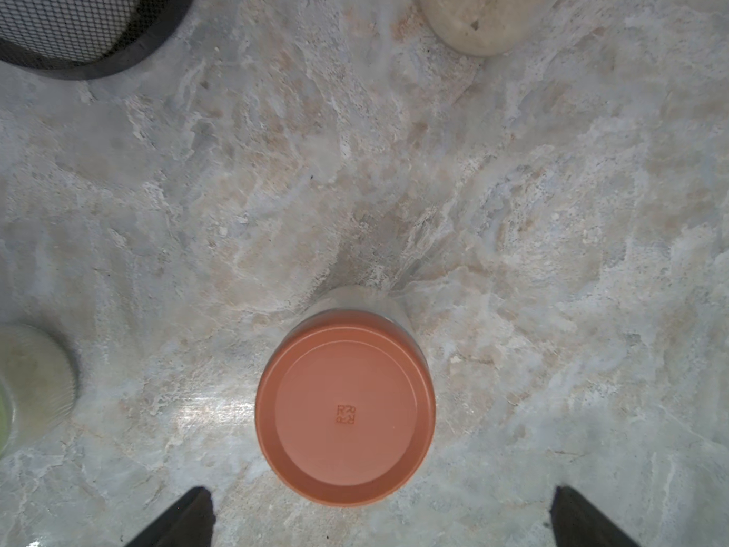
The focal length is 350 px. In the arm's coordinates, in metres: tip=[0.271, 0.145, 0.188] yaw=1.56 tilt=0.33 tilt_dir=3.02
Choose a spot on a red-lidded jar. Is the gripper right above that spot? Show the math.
Red-lidded jar: at (344, 406)
Spot straight below the gripper: (385, 412)
Gap right in the picture ≈ -0.017 m
Gap up in the picture ≈ 0.003 m
Picture right, in the arm's axes = (cos(yaw), sin(yaw)) = (cos(1.56), sin(1.56)) = (0.011, 1.000)
Picture up, in the arm's axes = (-sin(yaw), cos(yaw)) = (-1.000, 0.011)
Move = gap right * picture right + gap up * picture up = -0.017 * (0.011, 1.000) + 0.003 * (-1.000, 0.011) = (-0.003, -0.017) m
New position = tip + move = (0.271, 0.145) + (-0.003, -0.017) = (0.268, 0.128) m
Length of the move = sqrt((-0.003)^2 + (-0.017)^2) = 0.017 m
Lined up (within 0.02 m)? 0.017 < 0.02, so yes
